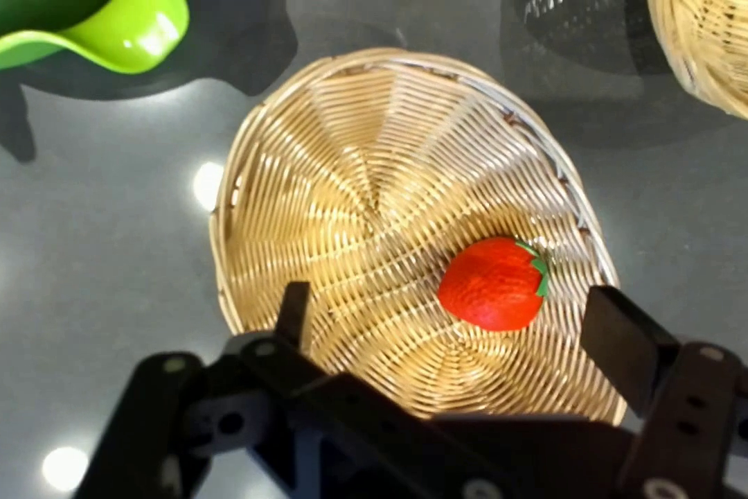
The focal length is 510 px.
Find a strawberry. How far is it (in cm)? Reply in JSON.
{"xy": [493, 284], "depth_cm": 22.9}
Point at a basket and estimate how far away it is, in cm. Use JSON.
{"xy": [357, 167], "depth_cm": 25.0}
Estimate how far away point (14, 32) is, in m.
0.166
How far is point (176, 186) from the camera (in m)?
0.257
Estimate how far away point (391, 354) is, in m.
0.278
